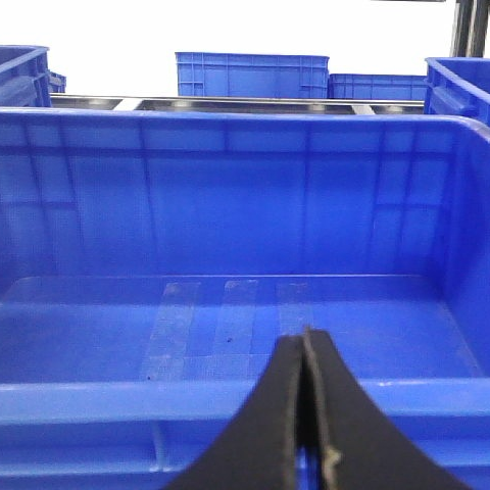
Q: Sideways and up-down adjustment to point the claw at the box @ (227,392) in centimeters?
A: 2.2 to the left, 2.3 down
